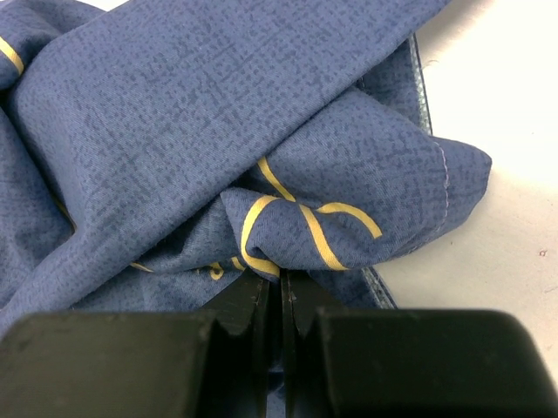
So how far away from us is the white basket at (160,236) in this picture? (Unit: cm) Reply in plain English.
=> I don't see the white basket anywhere in the frame.
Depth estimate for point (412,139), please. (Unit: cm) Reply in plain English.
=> Point (412,139) is at a depth of 11.3 cm.
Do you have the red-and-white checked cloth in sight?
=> Nope
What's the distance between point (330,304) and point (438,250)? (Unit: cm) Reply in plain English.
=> The direct distance between point (330,304) and point (438,250) works out to 6.3 cm.
